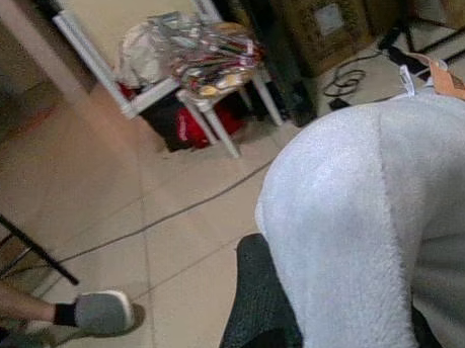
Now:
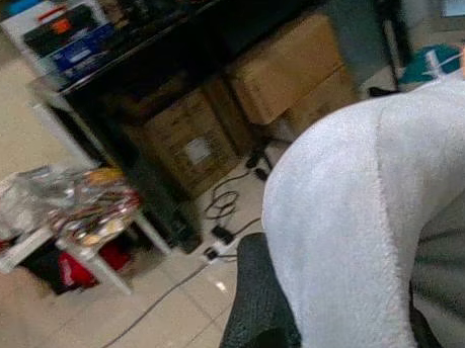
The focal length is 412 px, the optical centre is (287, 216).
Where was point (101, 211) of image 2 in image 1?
[223, 62]
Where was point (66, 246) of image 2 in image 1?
[185, 98]
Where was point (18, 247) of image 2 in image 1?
[144, 95]
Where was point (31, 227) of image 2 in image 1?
[157, 78]
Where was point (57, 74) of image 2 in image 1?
out of view
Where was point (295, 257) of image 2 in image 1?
moved
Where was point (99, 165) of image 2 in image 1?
[227, 19]
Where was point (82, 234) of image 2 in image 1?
[202, 83]
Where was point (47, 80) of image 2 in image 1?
out of view
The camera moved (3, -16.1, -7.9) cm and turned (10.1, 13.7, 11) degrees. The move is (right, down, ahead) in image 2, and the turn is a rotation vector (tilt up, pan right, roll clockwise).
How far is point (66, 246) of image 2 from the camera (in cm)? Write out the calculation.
In image 1: (185, 98)
Lens distortion: small
Without the rotation = (185, 98) rotated by (-10.1, -13.7, -11) degrees = (61, 198)
Shift in y = 198 - 246 = -48 px
Pixels from centre = 198 - 216 = -18 px
Depth = (focal length * move down - pixels from centre * move ahead) / shift = (412 * (-16.1) - (-18) * (-7.9)) / (-48) = (-6633.2 - 142.2) / (-48) = -6775.4 / (-48) = 141.2 cm
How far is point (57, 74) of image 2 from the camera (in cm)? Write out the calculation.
In image 1: out of view, so can't triangulate
Depth: about 134.3 cm
